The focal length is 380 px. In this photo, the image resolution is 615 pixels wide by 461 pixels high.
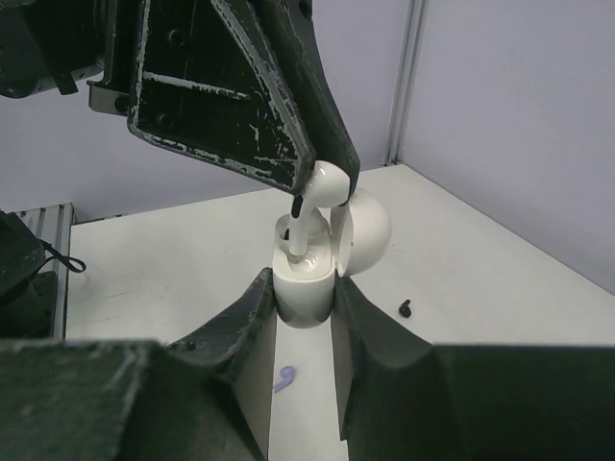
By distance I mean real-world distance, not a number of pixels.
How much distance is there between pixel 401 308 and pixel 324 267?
0.395 metres

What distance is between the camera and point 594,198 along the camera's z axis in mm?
551

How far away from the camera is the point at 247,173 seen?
0.119 meters

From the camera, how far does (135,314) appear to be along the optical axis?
1.542ft

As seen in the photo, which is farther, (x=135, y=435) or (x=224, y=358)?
(x=224, y=358)

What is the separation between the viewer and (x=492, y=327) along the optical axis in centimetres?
47.5

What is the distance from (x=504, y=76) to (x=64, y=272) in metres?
0.766

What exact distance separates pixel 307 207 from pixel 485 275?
0.527m

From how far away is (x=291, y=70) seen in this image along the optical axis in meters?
0.125

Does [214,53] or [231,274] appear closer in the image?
[214,53]

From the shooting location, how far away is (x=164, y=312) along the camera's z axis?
1.558ft

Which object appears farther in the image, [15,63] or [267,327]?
[15,63]

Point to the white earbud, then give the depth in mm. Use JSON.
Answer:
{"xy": [325, 184], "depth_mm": 110}

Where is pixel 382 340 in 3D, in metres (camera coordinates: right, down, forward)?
(0.016, 0.023, 0.080)

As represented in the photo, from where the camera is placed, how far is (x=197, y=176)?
77.3 cm

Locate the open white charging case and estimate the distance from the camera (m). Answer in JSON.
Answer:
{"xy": [306, 279], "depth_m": 0.116}

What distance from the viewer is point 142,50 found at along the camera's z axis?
13.3 cm

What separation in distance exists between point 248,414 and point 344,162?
0.252ft

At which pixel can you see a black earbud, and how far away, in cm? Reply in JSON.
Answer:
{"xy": [405, 307], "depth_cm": 48.8}

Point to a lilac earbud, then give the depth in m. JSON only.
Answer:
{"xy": [285, 378], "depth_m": 0.398}

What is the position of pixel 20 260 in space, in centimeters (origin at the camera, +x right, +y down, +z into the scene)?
(-30.0, 2.9, 38.4)
